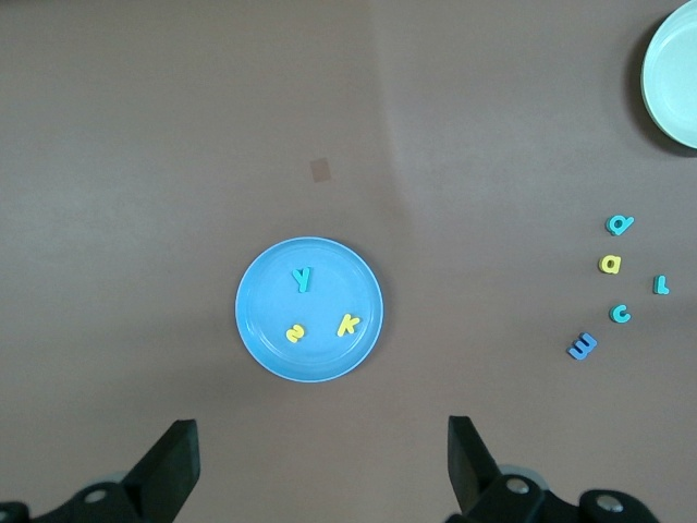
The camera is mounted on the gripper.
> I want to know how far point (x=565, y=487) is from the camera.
~61cm
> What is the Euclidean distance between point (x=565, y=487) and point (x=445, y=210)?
~44cm
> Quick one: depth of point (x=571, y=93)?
~56cm
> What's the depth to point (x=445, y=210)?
~58cm
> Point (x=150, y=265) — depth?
~58cm
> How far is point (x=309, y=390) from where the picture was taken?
~60cm
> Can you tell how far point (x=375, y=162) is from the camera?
~57cm
